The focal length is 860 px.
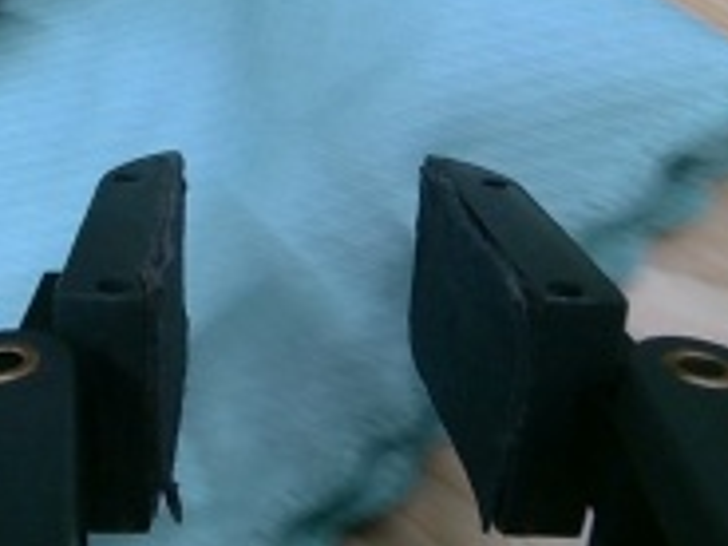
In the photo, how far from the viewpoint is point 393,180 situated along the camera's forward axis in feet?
0.353

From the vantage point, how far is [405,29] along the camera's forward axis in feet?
0.408

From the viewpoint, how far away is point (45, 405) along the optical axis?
0.210 feet

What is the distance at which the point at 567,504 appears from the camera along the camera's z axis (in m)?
0.072

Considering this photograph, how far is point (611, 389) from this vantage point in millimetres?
69

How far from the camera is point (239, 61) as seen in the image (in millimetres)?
132

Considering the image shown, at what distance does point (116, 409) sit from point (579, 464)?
0.038 m

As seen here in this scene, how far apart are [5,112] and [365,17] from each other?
0.197ft

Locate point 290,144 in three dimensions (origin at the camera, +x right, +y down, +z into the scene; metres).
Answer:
(-0.011, -0.018, 0.122)

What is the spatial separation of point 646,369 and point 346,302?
5.3 centimetres

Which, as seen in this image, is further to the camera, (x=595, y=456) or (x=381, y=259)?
(x=381, y=259)

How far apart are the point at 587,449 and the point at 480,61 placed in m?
0.058

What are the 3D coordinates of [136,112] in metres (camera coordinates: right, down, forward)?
(-0.036, -0.025, 0.131)

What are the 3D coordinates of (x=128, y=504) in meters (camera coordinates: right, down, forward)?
(-0.021, 0.021, 0.076)

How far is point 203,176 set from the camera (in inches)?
4.81

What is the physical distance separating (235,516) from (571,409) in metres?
0.051

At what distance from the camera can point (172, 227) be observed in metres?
0.083

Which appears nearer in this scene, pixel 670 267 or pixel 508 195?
pixel 508 195

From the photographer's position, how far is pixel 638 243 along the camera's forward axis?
12.2cm

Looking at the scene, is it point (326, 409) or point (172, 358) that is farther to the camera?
point (326, 409)

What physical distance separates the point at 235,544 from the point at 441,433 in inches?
1.12
